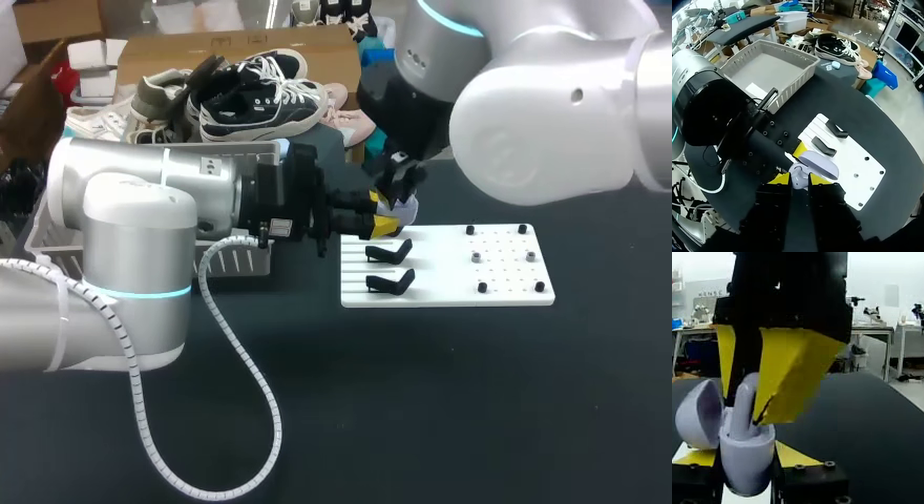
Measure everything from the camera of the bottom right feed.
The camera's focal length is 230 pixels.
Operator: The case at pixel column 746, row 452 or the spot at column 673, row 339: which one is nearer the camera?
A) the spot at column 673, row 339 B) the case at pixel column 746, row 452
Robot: B
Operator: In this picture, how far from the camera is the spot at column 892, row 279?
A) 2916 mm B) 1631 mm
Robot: A
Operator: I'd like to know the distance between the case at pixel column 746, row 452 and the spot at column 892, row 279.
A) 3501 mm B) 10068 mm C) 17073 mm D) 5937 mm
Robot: A
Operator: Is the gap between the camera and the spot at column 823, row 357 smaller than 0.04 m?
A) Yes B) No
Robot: B
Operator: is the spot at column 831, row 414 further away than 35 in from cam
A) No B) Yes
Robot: A
